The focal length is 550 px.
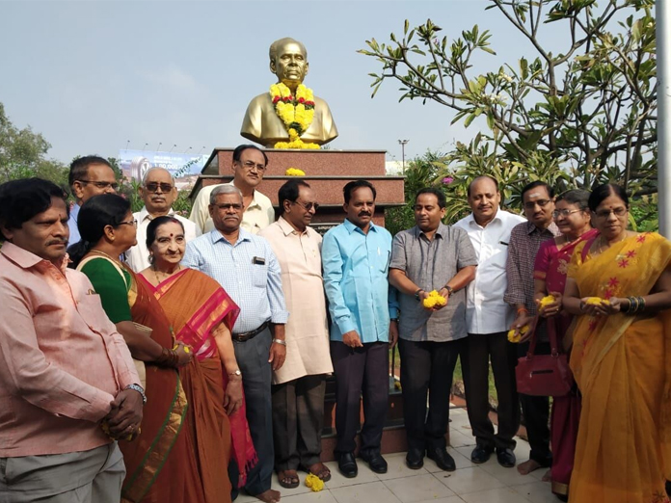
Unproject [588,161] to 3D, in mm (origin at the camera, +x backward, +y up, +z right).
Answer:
(-6609, 1092, 3066)

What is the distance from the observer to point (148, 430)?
2432mm

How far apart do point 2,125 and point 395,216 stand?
1384 inches

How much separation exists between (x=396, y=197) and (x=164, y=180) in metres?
2.39

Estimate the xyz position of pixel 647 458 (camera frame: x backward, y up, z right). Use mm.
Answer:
(-2826, -1071, 1616)

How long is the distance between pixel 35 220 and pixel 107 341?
0.47m

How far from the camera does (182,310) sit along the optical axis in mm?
2838

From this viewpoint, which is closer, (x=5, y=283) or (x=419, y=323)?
(x=5, y=283)

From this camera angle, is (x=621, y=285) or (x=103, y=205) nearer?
(x=103, y=205)

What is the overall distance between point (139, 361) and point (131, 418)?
1.80 ft

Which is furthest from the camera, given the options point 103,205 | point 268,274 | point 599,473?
point 268,274

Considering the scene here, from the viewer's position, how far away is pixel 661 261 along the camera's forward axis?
2854mm

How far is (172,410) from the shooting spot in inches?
98.5

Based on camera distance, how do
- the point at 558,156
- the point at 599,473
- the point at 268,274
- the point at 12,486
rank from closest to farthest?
1. the point at 12,486
2. the point at 599,473
3. the point at 268,274
4. the point at 558,156

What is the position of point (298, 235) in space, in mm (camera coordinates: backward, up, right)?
(-3814, 111, -260)

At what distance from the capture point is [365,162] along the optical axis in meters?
5.42

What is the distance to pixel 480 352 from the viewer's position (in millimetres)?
3936

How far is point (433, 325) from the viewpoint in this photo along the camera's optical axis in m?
3.79

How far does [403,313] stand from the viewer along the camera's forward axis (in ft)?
12.8

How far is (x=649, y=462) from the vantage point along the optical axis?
2830mm

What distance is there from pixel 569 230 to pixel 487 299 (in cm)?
75

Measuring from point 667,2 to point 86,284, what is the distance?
160 inches
